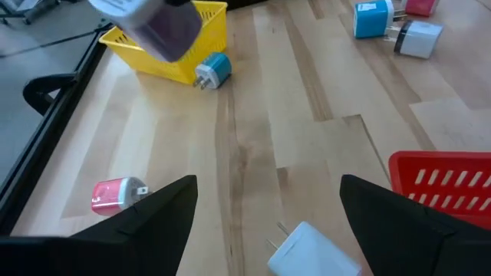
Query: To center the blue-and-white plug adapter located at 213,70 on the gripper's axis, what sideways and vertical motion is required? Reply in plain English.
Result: The alignment correction needed for the blue-and-white plug adapter located at 213,70 in the gripper's frame is 5.0 centimeters to the left and 3.4 centimeters up.
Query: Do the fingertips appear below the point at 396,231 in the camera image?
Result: No.
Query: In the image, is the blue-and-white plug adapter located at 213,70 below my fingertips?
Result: No.
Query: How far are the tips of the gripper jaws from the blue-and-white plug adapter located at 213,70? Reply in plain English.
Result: The blue-and-white plug adapter located at 213,70 is located 20.9 centimeters from the end effector's fingertips.
